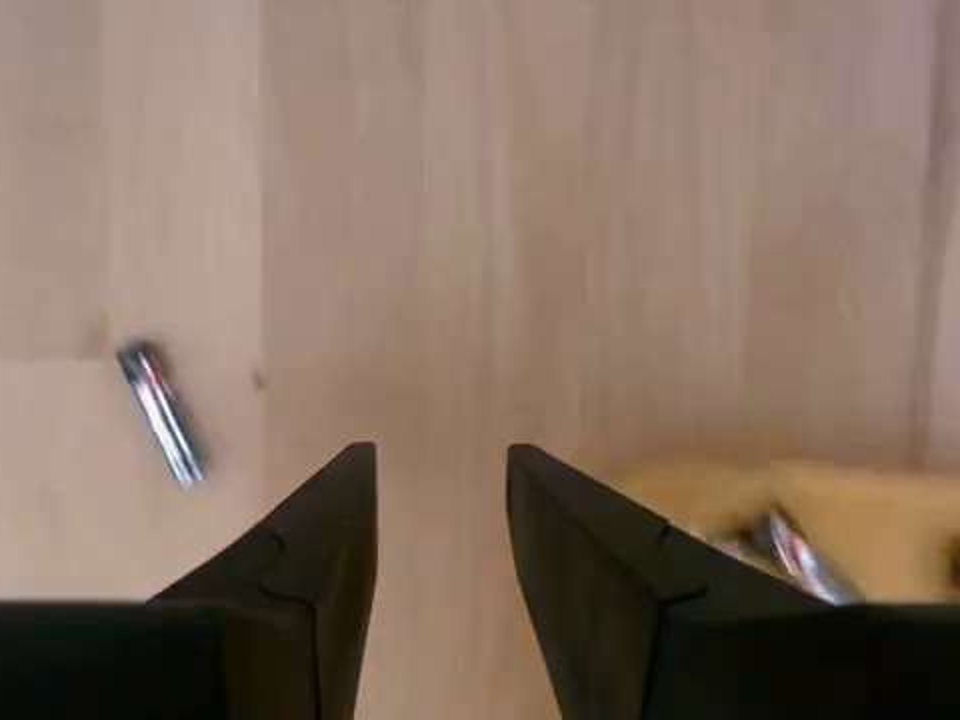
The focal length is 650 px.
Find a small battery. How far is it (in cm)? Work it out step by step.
Location: (143, 367)
Edges: (133, 343), (196, 483)
Size in the image = sqrt((196 - 133)^2 + (483 - 343)^2) = 154 px
Real size ≈ 4.6 cm
Depth = focal length * real size / size in the image = 650 * 4.6 / 154 = 19.4 cm
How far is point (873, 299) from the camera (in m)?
0.18
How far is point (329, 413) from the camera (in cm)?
19.1
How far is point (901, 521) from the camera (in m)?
0.18
